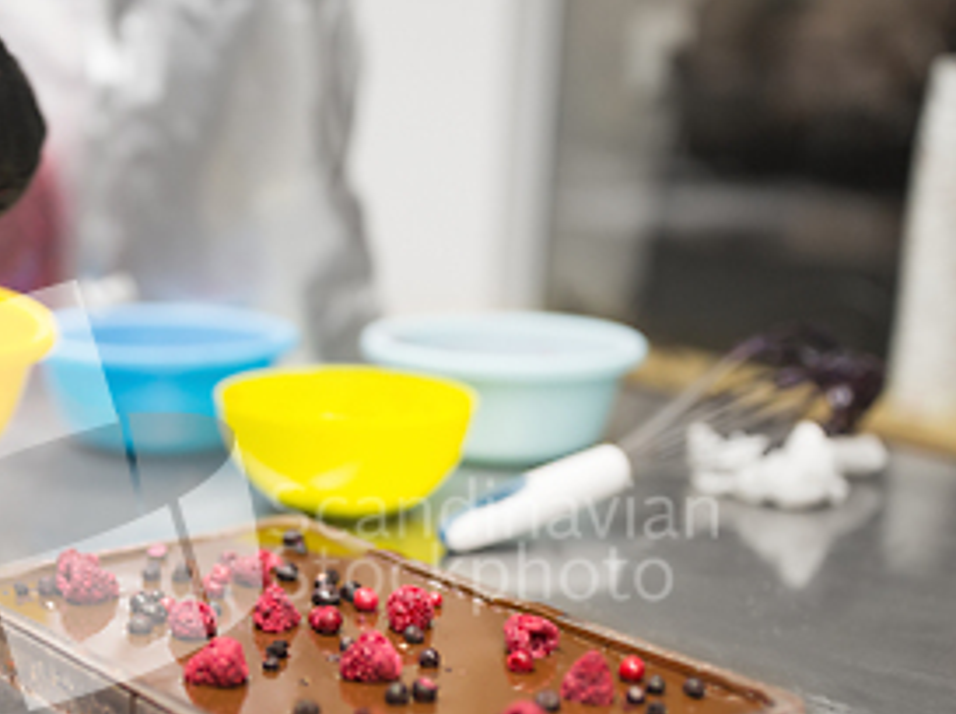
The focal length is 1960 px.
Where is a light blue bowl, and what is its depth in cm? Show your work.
Location: (520, 376)
Endpoints: (362, 341), (614, 393)
Apparent span = √((614 - 362)² + (393 - 341)²) = 257 px
Actual span ≈ 18.2 cm
Distance from the camera = focal length · actual span / apparent span = 1960 · 18.2 / 257 = 138.8 cm
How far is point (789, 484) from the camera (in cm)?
133.2
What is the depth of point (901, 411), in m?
1.700
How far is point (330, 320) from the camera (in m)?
1.759
